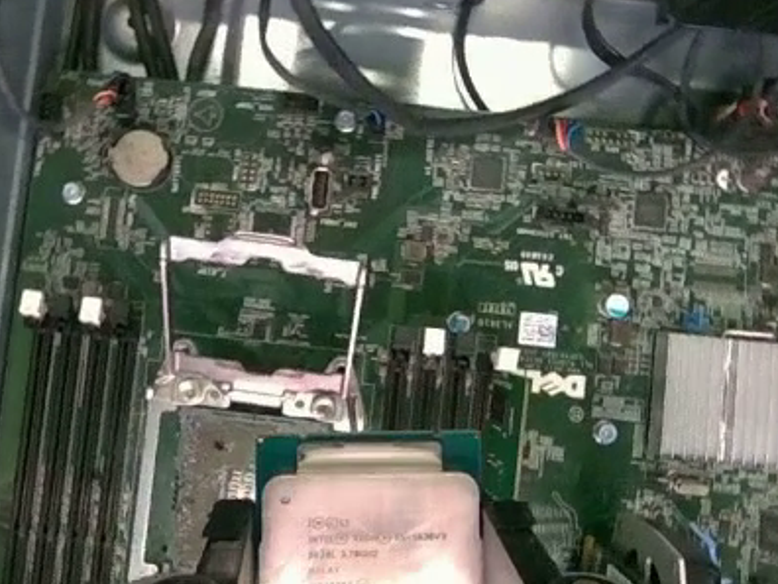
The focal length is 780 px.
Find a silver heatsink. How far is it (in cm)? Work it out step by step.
Position in the image: (723, 394)
Opposite edges: (719, 462), (729, 337)
Size in the image = sqrt((729 - 719)^2 + (462 - 337)^2) = 125 px
True size ≈ 4.2 cm
Distance = focal length * true size / size in the image = 780 * 4.2 / 125 = 26.2 cm
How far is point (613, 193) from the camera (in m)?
0.274
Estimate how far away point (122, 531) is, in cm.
26.9
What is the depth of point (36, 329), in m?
0.266
